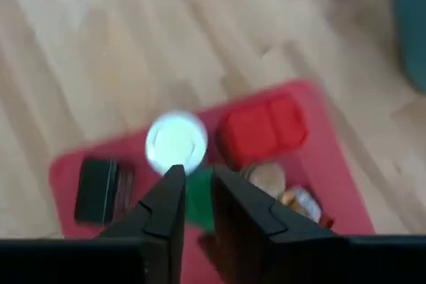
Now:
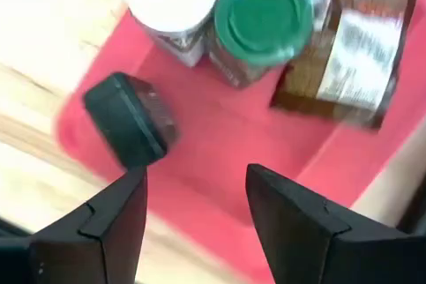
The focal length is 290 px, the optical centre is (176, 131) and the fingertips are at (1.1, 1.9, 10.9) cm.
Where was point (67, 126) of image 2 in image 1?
[61, 167]
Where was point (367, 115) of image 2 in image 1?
out of view
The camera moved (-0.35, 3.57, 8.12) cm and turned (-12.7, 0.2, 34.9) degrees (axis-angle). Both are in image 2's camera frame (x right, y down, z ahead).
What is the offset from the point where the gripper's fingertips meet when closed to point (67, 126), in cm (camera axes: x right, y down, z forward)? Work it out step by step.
Match in image 1: (61, 167)
Lens distortion: small
With the camera's turn undone = (61, 167) rotated by (12.7, -0.2, -34.9) degrees = (85, 165)
Parallax in y = 165 - 126 = 39 px
Pixels from centre = 165 - 131 = 34 px
Depth = (focal length * move down - pixels from centre * move ahead) / parallax = (290 * 3.57 - 34 * 8.12) / 39 = (1035.3 - 276.08) / 39 = 759.22 / 39 = 19.5 cm
Right of the camera = (x - centre x) * depth / focal length = (67 - 176) * 19.5 / 290 = -7.3 cm
Down from the camera = (y - centre y) * depth / focal length = (126 - 131) * 19.5 / 290 = -0.3 cm
From the fingertips = (right, down, depth) - fingertips = (-7.3, -0.3, 19.5) - (1.1, 1.9, 10.9) = (-8.4, -2.2, 8.6) cm
Would the fingertips close on that exact spot? no
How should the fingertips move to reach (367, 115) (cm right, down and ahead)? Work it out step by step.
Match in image 1: out of view, so can't triangulate
Estimated depth ~ 19.2 cm
Right of the camera ~ 12.8 cm
Down from the camera ~ -1.0 cm
From the fingertips = (right, down, depth) - fingertips = (12.8, -1.0, 19.2) - (1.1, 1.9, 10.9) = (11.7, -2.9, 8.3) cm
Would the fingertips close on that exact spot? no
